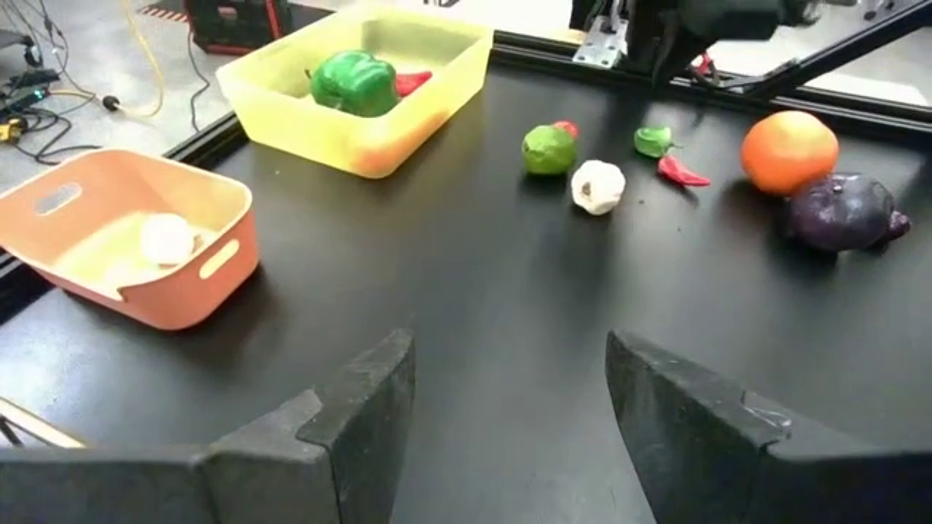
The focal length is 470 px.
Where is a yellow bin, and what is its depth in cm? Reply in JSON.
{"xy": [415, 38], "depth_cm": 59.1}
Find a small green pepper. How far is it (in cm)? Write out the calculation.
Location: (651, 137)
Endpoints: (634, 142), (672, 142)
Apparent size = 672 - 634 = 38 px
Actual size: about 3.6 cm
Distance from the camera = focal length * actual size / apparent size = 470 * 3.6 / 38 = 44.5 cm
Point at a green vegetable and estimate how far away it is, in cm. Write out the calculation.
Location: (354, 79)
Endpoints: (317, 70), (398, 95)
Apparent size = sqrt((398 - 317)^2 + (95 - 70)^2) = 85 px
Actual size: about 7.8 cm
Distance from the camera = focal length * actual size / apparent size = 470 * 7.8 / 85 = 43.1 cm
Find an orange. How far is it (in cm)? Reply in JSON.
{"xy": [791, 143], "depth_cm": 40.0}
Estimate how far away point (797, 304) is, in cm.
34.7
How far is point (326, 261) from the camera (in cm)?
36.2
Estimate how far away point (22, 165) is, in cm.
182.6
